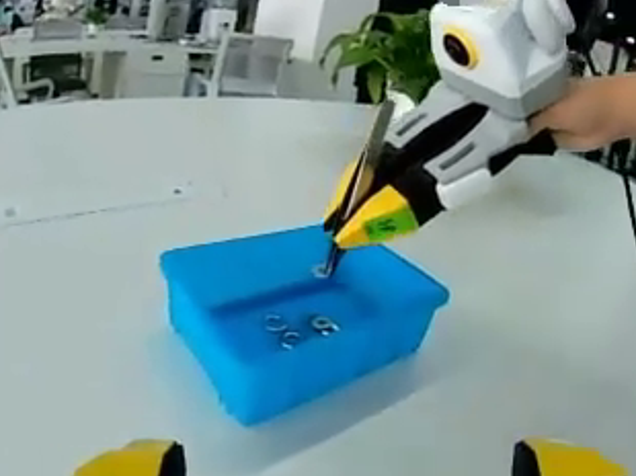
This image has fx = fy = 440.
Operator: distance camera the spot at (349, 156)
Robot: about 75.6 centimeters
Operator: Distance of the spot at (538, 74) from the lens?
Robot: about 20.8 centimeters
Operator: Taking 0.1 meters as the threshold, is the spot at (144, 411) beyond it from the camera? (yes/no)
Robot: yes
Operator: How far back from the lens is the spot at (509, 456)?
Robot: about 22.5 centimeters
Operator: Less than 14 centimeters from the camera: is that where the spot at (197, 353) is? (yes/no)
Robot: no
